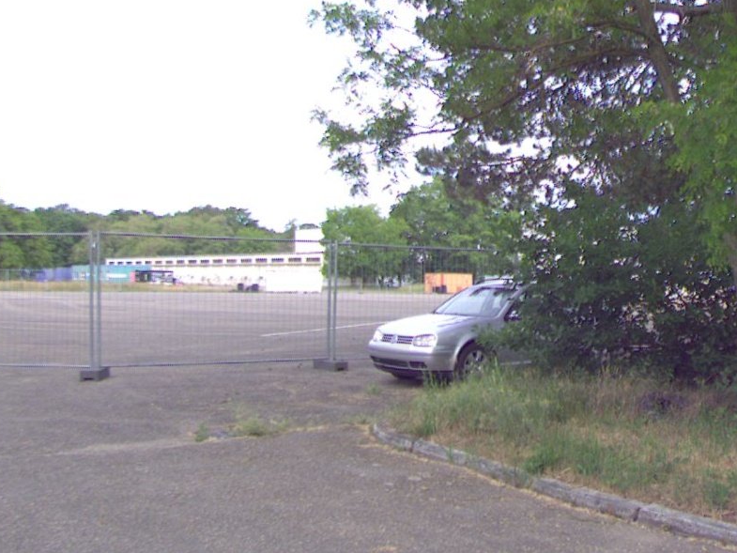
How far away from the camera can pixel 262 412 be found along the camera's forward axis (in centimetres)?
1052

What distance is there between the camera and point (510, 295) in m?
11.7

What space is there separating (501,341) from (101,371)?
19.7ft

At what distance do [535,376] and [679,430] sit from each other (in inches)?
96.9

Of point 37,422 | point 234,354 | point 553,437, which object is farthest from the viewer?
point 234,354

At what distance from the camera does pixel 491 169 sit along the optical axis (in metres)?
17.0

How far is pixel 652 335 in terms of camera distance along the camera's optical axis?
10.6 metres

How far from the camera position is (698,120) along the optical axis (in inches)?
178

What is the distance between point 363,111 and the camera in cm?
1065

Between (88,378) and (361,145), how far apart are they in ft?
17.3

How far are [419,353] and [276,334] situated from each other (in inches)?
447

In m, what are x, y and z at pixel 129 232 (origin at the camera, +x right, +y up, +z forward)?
(-3.32, 0.60, 13.80)

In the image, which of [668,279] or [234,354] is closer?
[668,279]

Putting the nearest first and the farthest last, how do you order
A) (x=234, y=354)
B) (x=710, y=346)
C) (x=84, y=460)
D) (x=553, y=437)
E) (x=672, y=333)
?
(x=553, y=437) → (x=84, y=460) → (x=710, y=346) → (x=672, y=333) → (x=234, y=354)

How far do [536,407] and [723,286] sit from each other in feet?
11.6

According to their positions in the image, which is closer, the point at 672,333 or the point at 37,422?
the point at 37,422

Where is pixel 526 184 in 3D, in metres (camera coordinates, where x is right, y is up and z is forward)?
(2.86, 1.61, 16.68)

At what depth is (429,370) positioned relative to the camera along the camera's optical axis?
12229 mm

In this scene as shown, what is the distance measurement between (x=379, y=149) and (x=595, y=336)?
3245 millimetres

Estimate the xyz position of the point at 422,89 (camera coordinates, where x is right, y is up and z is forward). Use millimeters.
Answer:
(576, 1855, 9657)

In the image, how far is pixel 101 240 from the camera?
1364 centimetres

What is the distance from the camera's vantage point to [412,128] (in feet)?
35.9

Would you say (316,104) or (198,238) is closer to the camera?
(316,104)
